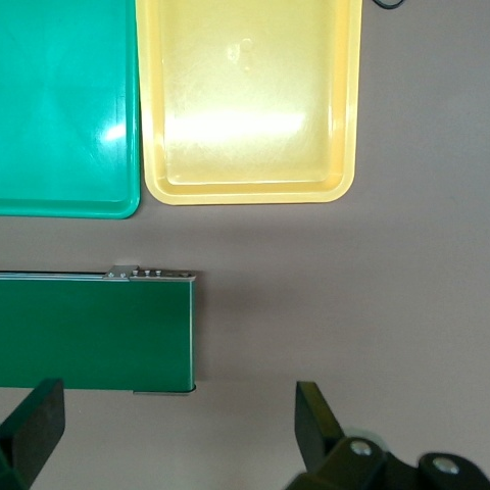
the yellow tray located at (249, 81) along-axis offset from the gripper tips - 0.365 metres
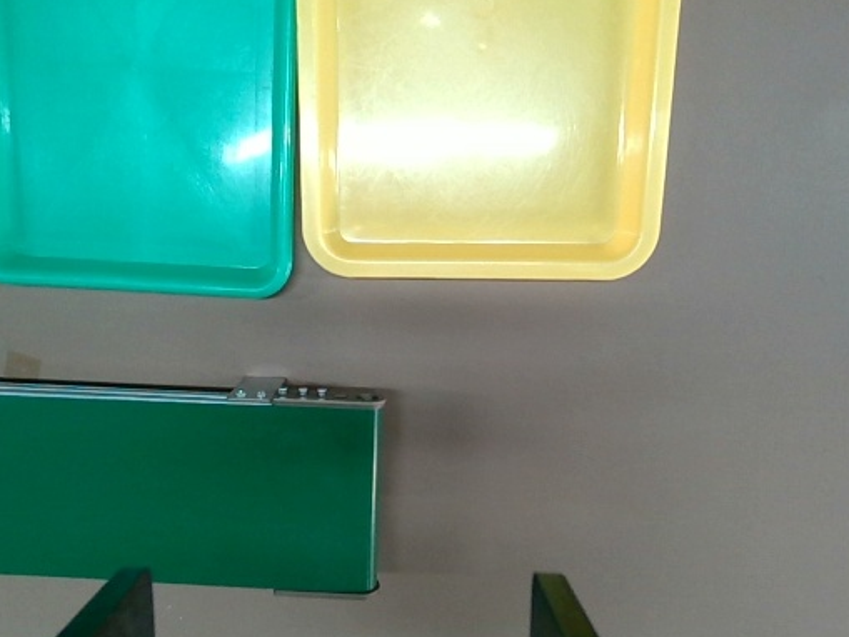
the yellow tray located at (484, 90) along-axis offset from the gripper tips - 0.342 metres
